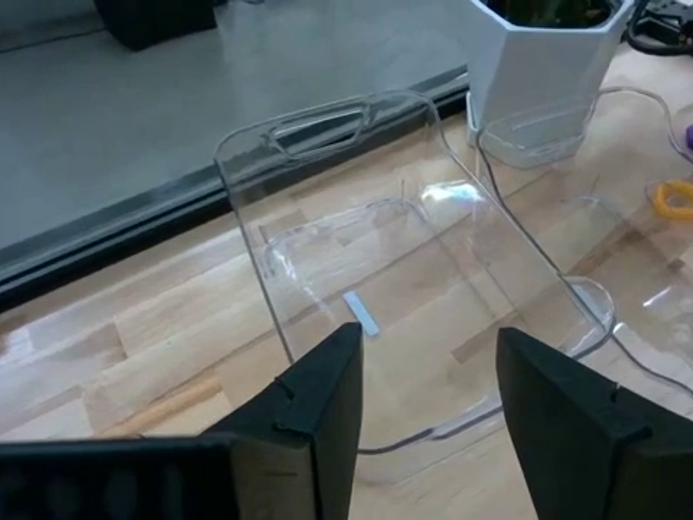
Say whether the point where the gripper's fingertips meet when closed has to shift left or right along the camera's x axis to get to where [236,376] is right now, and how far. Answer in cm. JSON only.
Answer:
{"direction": "left", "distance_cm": 9.8}

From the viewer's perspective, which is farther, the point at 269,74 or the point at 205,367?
the point at 269,74

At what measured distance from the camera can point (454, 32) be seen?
252.1 centimetres

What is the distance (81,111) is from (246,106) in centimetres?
70.4

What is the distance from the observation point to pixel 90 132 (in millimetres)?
2057

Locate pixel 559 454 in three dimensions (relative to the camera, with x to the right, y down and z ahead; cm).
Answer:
(3.5, 3.2, 7.2)

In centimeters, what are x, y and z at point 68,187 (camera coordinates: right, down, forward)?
(-103.1, -27.2, 185.1)

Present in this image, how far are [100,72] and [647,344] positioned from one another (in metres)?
2.622

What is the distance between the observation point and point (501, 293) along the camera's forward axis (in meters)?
0.368

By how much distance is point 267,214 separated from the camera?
43.4 cm

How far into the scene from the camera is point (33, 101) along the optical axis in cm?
221.1

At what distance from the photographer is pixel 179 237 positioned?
16.64 inches

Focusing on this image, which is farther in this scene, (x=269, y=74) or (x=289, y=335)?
(x=269, y=74)

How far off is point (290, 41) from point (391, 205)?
7.697ft

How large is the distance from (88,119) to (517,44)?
218.1 centimetres

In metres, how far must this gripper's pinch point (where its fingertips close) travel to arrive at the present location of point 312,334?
0.255

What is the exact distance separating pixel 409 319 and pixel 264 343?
0.110 metres

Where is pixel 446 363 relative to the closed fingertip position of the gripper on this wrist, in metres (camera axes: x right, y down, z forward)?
(0.052, 0.055, 0.227)

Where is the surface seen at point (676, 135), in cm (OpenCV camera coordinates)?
(36.4, -13.8, 47.9)

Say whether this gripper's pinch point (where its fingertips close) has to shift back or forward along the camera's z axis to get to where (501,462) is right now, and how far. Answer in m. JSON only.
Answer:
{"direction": "forward", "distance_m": 0.181}

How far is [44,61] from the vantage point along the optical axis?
7.931ft

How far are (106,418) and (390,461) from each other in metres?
0.191

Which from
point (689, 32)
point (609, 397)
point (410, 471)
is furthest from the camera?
point (689, 32)

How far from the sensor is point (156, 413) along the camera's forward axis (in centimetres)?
32.5

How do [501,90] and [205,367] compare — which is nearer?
[205,367]

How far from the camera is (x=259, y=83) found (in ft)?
7.379

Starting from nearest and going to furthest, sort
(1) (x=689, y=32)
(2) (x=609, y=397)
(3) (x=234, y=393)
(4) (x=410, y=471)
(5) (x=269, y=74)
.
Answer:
(2) (x=609, y=397) < (4) (x=410, y=471) < (3) (x=234, y=393) < (1) (x=689, y=32) < (5) (x=269, y=74)
